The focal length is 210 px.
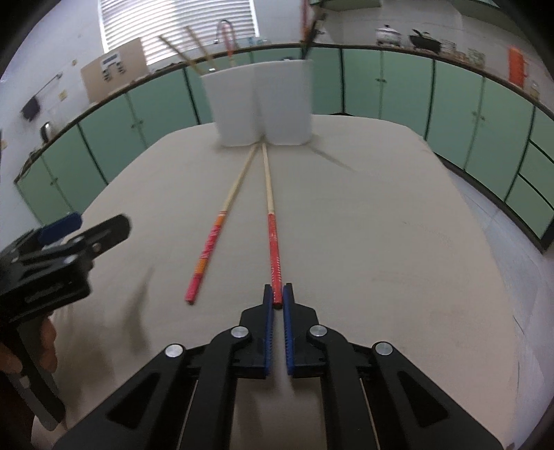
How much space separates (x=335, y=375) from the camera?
0.182 ft

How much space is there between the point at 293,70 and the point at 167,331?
28.3cm

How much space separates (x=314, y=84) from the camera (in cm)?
152.1

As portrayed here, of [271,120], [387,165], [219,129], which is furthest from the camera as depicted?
[219,129]

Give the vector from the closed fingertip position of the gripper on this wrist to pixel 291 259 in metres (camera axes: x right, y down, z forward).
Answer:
(0.009, -0.020, 0.017)

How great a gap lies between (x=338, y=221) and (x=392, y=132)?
260 mm

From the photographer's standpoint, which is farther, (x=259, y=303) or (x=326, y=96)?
(x=326, y=96)

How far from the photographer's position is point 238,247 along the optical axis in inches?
6.31

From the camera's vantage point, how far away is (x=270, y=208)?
18.0 centimetres

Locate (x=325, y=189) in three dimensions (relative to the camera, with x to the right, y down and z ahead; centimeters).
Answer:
(4.7, -4.4, 19.7)

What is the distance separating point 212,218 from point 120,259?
0.106 meters

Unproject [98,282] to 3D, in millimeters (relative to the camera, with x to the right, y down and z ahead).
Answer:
(-176, 47, 151)

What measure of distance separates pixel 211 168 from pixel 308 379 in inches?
10.08

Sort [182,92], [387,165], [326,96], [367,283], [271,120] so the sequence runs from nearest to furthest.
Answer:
[367,283], [387,165], [271,120], [182,92], [326,96]

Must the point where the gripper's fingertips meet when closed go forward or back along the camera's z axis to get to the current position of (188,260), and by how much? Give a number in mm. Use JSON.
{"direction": "forward", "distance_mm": 28}

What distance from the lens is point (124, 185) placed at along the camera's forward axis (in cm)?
29.1

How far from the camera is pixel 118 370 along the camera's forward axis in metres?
0.094

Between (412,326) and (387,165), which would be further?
(387,165)

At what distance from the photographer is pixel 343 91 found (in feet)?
5.472

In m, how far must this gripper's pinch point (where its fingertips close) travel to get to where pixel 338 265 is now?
0.044

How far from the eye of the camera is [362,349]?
73 mm

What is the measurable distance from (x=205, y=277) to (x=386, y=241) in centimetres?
13.6

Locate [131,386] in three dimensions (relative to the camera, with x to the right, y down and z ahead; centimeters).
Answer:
(-4.7, 4.9, 4.4)

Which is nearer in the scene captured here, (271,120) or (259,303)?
(259,303)

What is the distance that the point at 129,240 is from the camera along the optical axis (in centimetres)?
18.7

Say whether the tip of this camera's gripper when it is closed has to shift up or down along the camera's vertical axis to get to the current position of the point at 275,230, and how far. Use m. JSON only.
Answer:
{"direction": "up", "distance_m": 0.041}

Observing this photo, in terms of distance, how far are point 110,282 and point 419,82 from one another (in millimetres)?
1768
